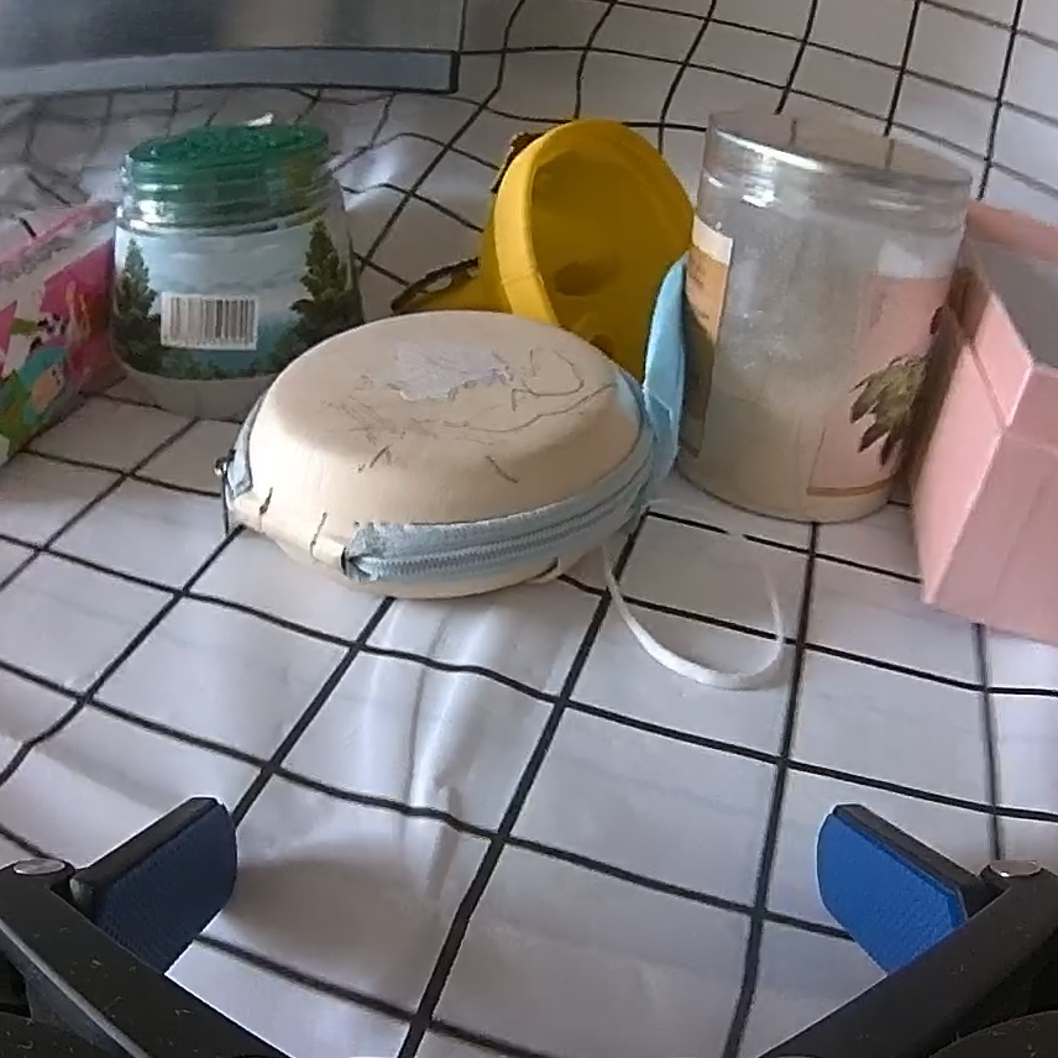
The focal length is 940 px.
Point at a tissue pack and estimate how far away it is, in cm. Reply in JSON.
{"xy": [8, 367], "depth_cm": 23.5}
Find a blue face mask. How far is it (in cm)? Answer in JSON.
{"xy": [665, 355], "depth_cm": 23.2}
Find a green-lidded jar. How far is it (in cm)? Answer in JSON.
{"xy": [230, 268], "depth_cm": 25.0}
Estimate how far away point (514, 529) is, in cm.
19.7
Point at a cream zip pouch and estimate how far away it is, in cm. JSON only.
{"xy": [440, 448], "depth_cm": 19.5}
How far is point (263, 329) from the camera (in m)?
0.26
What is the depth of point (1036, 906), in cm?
8.2
